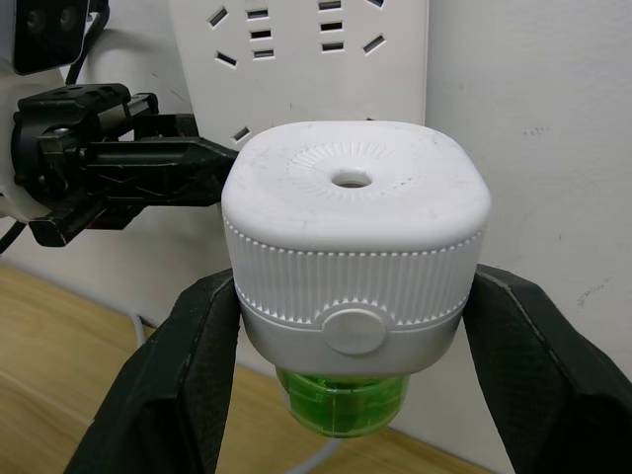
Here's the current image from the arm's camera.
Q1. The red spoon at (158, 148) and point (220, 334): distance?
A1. This photo doesn't show any red spoon.

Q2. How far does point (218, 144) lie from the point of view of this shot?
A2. 154 millimeters

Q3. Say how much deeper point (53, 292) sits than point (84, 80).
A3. 164 millimeters

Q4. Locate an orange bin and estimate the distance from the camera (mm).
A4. This image doesn't seem to have an orange bin in it.

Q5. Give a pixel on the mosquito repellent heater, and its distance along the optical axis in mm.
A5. (353, 231), 70 millimeters

